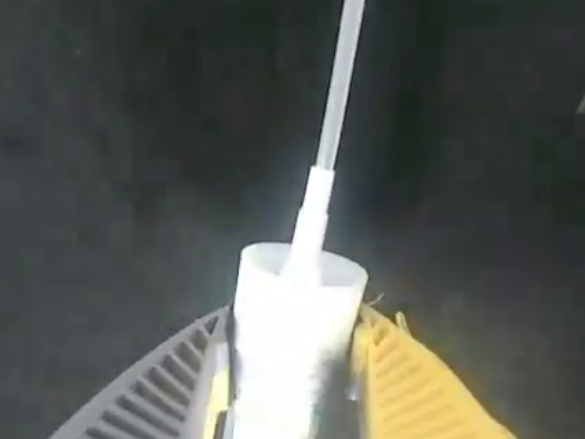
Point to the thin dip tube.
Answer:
[344,54]

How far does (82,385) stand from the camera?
0.567 ft

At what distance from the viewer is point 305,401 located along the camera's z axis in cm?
12.3

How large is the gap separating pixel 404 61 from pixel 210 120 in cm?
4.5

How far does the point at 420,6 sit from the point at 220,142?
52 millimetres

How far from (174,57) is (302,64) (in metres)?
0.028

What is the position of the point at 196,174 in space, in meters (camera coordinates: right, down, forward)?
(-0.022, -0.010, 0.148)

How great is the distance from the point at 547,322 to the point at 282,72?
0.287 feet

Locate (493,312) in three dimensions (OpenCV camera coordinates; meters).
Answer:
(0.049, 0.023, 0.152)

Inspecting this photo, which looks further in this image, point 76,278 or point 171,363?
point 76,278

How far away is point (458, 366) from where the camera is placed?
0.159m

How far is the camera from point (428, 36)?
0.133 meters

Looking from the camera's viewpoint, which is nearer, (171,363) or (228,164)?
(171,363)

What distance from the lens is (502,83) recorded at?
13.4cm

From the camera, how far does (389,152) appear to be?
14.2 centimetres

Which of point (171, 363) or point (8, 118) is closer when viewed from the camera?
point (171, 363)

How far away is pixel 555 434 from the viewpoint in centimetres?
16.2

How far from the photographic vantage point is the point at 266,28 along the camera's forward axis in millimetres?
135
